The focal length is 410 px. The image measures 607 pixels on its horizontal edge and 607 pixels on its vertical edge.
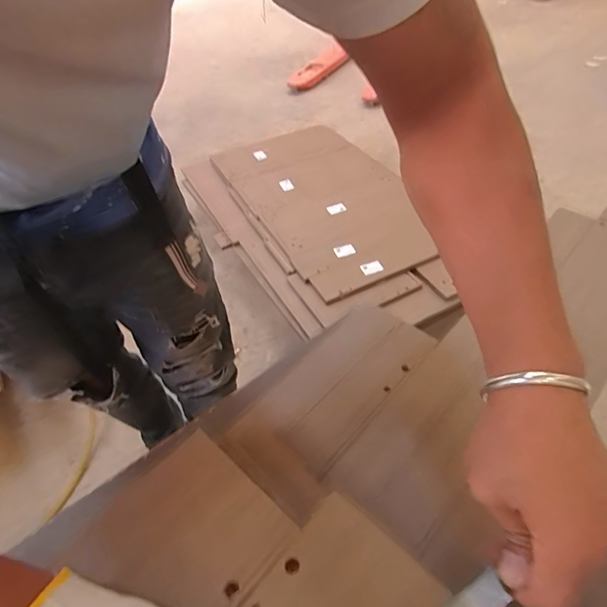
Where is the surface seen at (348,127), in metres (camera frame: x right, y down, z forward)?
(0.251, -0.965, 2.261)

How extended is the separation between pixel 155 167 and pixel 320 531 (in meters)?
0.46

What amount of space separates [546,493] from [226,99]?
251.7 centimetres

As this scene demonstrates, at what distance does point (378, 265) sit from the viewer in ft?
3.91

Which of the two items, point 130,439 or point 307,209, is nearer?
point 130,439

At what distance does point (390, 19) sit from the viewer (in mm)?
247

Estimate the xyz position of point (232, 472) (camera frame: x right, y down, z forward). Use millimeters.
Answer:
(-51, 123, 295)

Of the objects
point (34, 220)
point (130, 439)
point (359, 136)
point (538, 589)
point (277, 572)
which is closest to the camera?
point (538, 589)

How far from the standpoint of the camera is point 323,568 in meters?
0.25

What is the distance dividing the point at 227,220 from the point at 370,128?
117.6 cm

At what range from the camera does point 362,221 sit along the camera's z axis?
1.35 metres

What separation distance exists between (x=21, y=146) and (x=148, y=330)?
46.5 centimetres

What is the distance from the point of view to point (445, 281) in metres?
1.16

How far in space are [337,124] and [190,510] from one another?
2.30m

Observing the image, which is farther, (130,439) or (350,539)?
(130,439)

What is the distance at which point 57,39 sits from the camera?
19.4 centimetres

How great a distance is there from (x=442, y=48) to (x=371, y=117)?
6.937 feet

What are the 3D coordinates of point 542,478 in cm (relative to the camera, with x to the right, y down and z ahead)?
(12.5, 9.2, 21.0)

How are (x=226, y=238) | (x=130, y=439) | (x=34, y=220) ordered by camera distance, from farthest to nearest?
(x=226, y=238)
(x=130, y=439)
(x=34, y=220)

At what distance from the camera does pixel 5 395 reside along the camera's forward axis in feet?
3.85

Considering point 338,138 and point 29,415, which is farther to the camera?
point 338,138

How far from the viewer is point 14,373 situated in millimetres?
618

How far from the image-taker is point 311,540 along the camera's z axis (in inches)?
10.22
